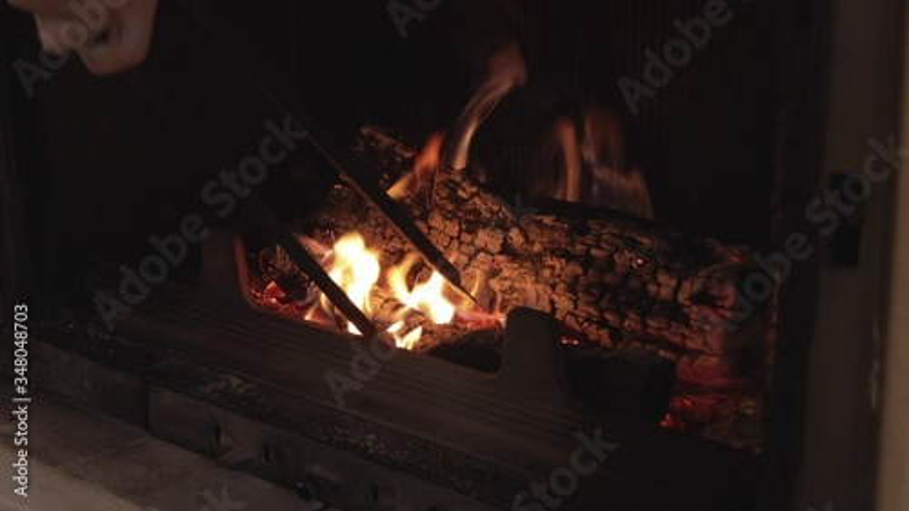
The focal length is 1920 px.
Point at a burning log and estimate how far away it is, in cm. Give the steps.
Location: (569, 266)
Opposite edges: (337, 190), (762, 335)
Size in the image = sqrt((762 - 337)**2 + (335 - 190)**2) = 449 px
Real size ~ 33.0 cm
Distance from the camera = focal length * real size / size in the image = 1920 * 33.0 / 449 = 141.1 cm
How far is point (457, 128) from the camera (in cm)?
147.2
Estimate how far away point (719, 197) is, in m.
1.34
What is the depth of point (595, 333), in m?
1.39
